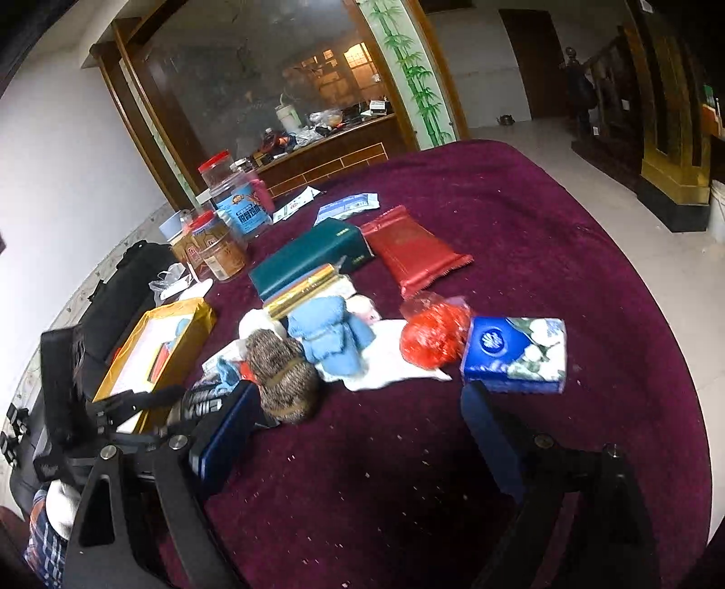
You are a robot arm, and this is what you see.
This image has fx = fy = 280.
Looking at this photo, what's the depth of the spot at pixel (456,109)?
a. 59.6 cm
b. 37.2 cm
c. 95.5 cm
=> c.
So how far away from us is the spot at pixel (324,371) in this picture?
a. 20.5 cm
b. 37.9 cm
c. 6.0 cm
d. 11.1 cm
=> a.
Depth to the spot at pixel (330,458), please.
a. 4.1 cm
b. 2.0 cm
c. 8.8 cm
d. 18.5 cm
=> d.
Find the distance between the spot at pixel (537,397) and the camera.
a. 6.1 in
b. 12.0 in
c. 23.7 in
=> a.
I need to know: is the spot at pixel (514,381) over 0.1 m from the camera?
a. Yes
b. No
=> a.
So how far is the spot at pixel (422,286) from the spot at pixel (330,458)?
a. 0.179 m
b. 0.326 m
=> a.
